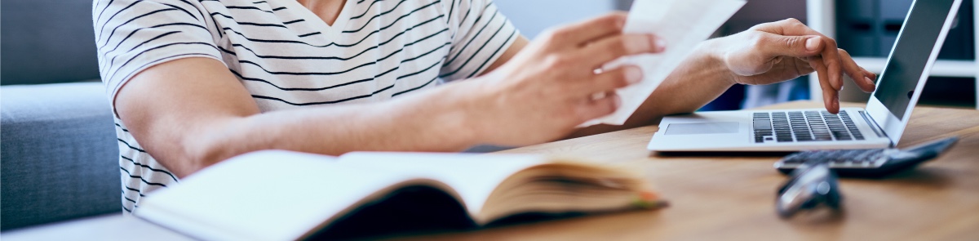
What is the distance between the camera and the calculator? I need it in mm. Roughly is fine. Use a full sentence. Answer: Judging by eye, the calculator is 989 mm from the camera.
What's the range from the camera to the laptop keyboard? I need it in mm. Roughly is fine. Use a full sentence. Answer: The estimated depth of the laptop keyboard from the camera is 1235 mm.
